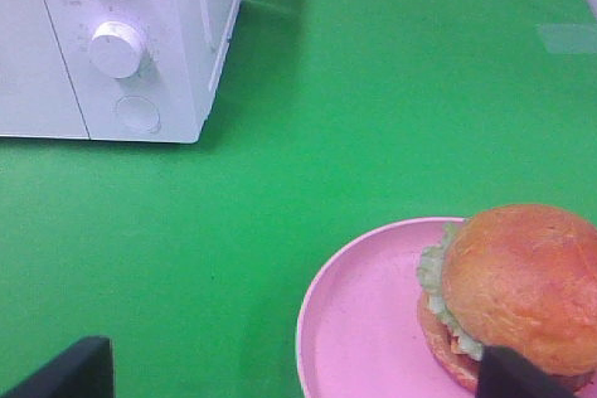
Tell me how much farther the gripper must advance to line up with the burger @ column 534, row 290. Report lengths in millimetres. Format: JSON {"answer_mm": 164}
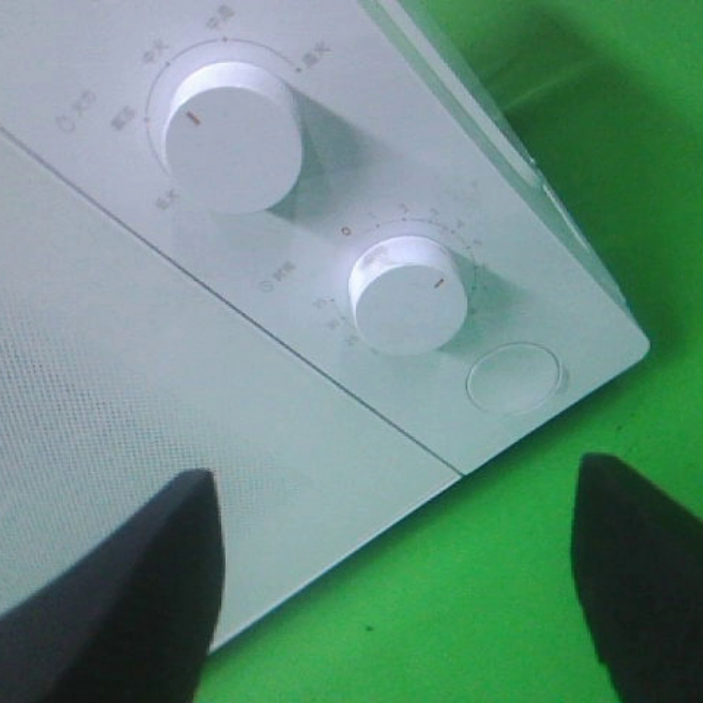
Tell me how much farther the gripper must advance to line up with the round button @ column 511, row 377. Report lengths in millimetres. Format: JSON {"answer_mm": 145}
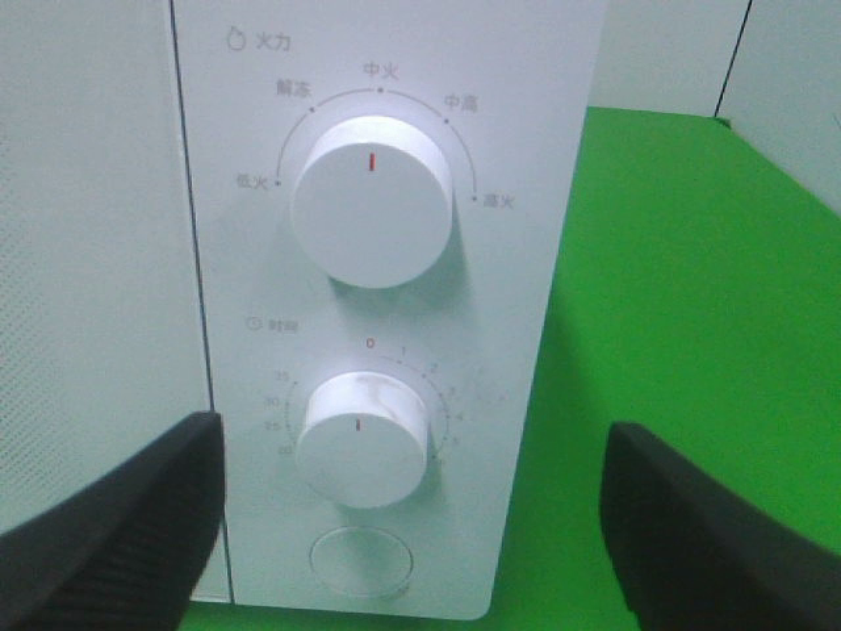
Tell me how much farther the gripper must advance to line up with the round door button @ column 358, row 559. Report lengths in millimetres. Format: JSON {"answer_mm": 75}
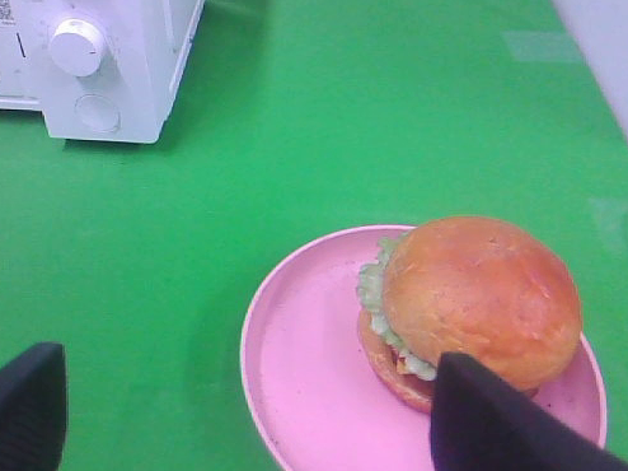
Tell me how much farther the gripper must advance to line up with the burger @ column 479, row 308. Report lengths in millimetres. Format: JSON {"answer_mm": 178}
